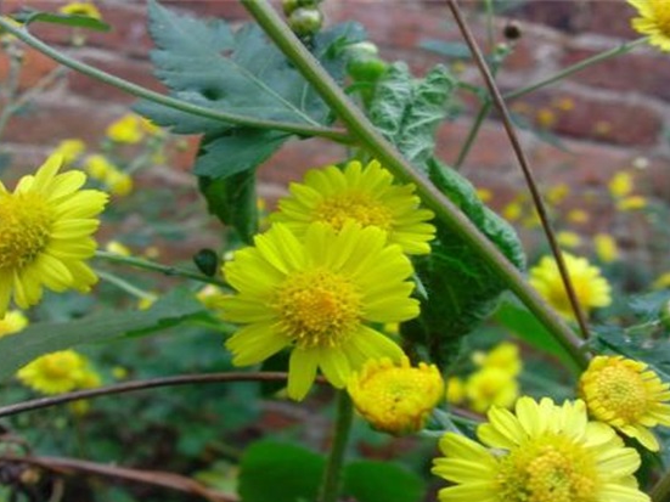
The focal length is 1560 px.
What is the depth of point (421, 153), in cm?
20.6
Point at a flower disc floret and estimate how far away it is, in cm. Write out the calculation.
Location: (317, 299)
Opposite edges: (225, 319), (412, 285)
Size in pixels = sqrt((412 - 225)**2 + (319 - 285)**2) = 190 px
Actual size ~ 2.3 cm
Distance = focal length * actual size / size in pixels = 1560 * 2.3 / 190 = 18.9 cm
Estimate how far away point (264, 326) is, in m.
0.19
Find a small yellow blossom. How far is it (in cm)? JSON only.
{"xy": [33, 237], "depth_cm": 19.4}
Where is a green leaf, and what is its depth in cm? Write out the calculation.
Location: (459, 271)
Opposite edges: (444, 364), (471, 184)
Size in pixels = sqrt((471 - 444)**2 + (364 - 184)**2) = 182 px
Actual size ~ 2.4 cm
Distance = focal length * actual size / size in pixels = 1560 * 2.4 / 182 = 20.6 cm
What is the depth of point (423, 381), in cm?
17.9
